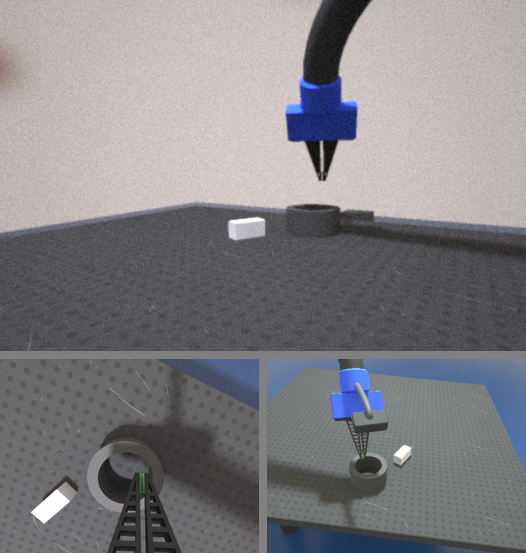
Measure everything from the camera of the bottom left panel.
(1) Please tell me whether point (138, 368) or point (8, 508) is farther from the camera.
Solution: point (8, 508)
(2) Point (140, 387) and point (189, 363): which one is nearer to the camera?
Solution: point (140, 387)
(3) What's the length of the vector from the block at (54, 502) to point (8, 508)?
Solution: around 11.4 cm
(4) Given 30 cm, is the block at (54, 502) nearer the camera than that? (Y/N)
Solution: Y
(5) What's the distance from my viewpoint to point (227, 504)?
Solution: around 24.8 cm
(6) Guess how far point (193, 461) is from the lens.
Solution: around 23.1 cm
(7) Checking: how far is point (185, 515) from my camera right now?
Solution: around 25.5 cm
